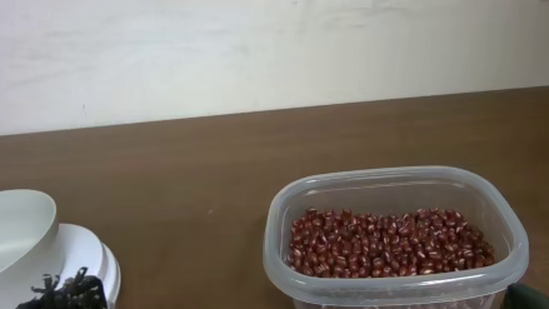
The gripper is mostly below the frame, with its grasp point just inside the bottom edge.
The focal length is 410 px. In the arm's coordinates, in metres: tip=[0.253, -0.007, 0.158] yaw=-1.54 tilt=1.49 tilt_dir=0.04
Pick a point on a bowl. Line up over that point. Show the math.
Bowl: pixel (412, 308)
Going straight down, the gripper lands: below the picture
Error right in the picture ~ 0.048 m
Error up in the picture ~ 0.097 m
Picture right, in the arm's axes = (cos(yaw), sin(yaw)) = (cos(-1.54), sin(-1.54)) = (0.031, -1.000)
Picture up, in the arm's axes = (-sin(yaw), cos(yaw)) = (1.000, 0.031)
Move = error right * picture right + error up * picture up = 0.048 * (0.031, -1.000) + 0.097 * (1.000, 0.031) = (0.098, -0.045) m
New position = tip + move = (0.253, -0.007) + (0.098, -0.045) = (0.351, -0.052) m
Length of the move = sqrt(0.098**2 + (-0.045)**2) = 0.108 m
Lined up already (within 0.02 m)? 0.108 >= 0.02, so no
